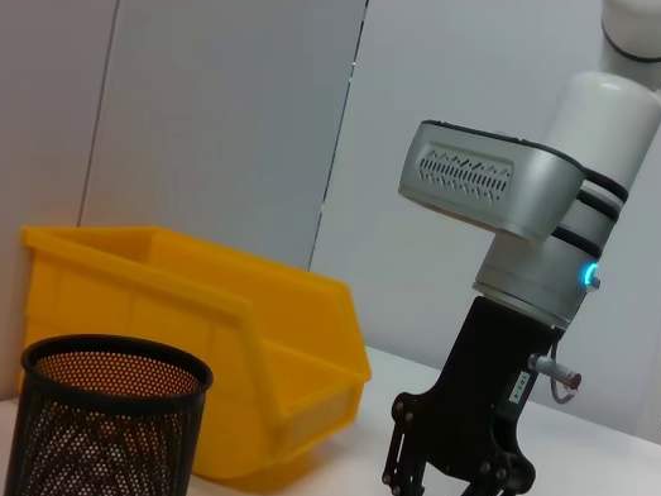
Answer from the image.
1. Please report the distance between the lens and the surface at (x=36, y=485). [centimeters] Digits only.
32.1
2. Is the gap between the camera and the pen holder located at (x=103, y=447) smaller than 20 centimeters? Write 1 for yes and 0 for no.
0
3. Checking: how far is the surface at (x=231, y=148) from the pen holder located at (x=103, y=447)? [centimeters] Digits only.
44.5
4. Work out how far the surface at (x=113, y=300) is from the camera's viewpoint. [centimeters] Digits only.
50.0
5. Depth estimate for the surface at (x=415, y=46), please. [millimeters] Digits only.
884
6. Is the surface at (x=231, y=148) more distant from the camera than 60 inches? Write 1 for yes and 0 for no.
0
